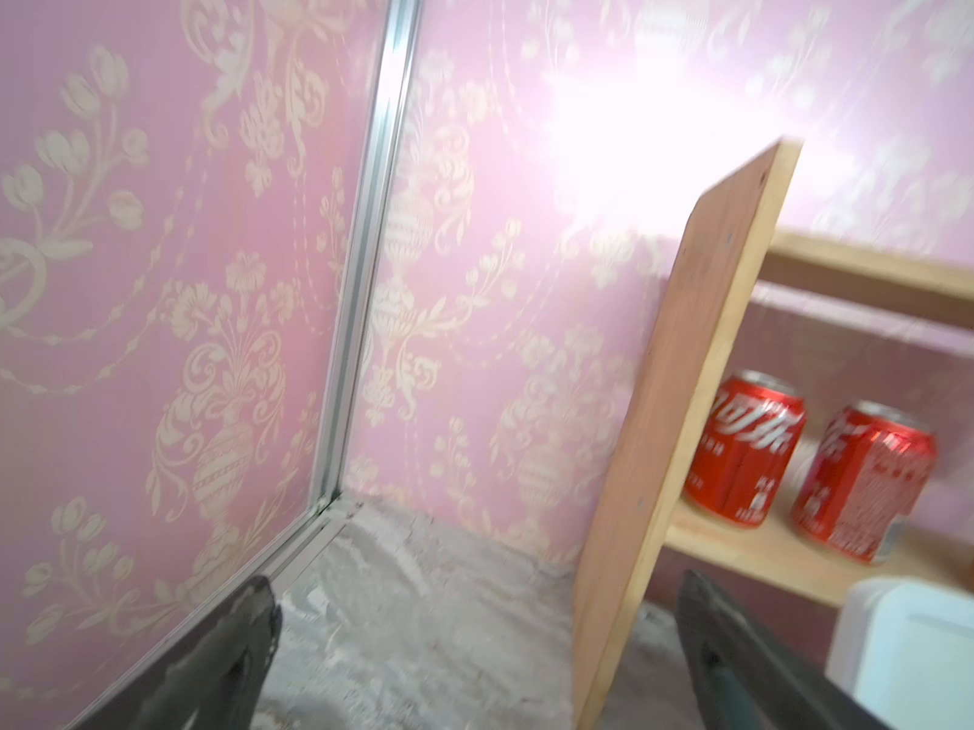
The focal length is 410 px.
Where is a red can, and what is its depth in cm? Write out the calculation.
Location: (755, 424)
Edges: (716, 515), (773, 378)
Apparent size = √((773 - 716)² + (515 - 378)²) = 148 px
Physical size ≈ 11.4 cm
Distance = focal length × physical size / apparent size = 410 × 11.4 / 148 = 31.6 cm
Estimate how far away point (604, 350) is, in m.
0.555
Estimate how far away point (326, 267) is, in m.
0.532
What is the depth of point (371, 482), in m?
0.659
